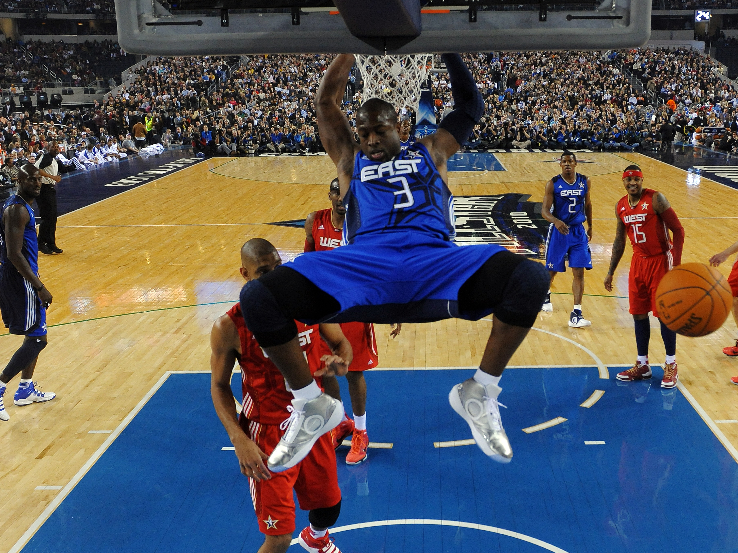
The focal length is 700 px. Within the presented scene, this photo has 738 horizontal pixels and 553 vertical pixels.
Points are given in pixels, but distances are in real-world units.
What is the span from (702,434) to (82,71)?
36677 mm

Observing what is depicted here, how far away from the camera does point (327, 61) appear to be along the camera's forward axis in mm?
29699

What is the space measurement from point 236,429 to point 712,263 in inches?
156

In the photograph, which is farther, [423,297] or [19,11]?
[19,11]

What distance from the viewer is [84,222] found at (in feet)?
45.2

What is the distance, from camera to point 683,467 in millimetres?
4740

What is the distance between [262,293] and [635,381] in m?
4.82

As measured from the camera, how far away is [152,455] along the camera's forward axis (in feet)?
16.9

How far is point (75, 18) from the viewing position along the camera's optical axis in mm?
38318

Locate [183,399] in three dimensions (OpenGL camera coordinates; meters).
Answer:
(-1.60, -1.06, -6.06)

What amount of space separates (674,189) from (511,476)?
1270 centimetres

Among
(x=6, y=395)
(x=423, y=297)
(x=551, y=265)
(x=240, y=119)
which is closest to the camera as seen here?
(x=423, y=297)

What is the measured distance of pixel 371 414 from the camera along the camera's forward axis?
18.8 ft

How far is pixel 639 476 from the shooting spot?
4663 millimetres

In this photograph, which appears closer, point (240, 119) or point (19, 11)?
point (240, 119)

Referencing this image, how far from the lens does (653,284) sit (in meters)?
5.96

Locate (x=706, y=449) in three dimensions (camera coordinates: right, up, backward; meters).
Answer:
(2.43, -1.25, -4.95)

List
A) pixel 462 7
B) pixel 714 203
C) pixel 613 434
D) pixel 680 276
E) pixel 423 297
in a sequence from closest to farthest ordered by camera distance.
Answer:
pixel 423 297 → pixel 462 7 → pixel 680 276 → pixel 613 434 → pixel 714 203

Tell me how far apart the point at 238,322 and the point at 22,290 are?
350 centimetres

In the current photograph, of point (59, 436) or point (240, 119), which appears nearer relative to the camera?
point (59, 436)

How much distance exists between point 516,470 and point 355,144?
2.86 m

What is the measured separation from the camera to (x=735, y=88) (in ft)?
104

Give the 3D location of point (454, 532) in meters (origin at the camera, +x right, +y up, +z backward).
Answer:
(0.51, -1.53, -4.15)
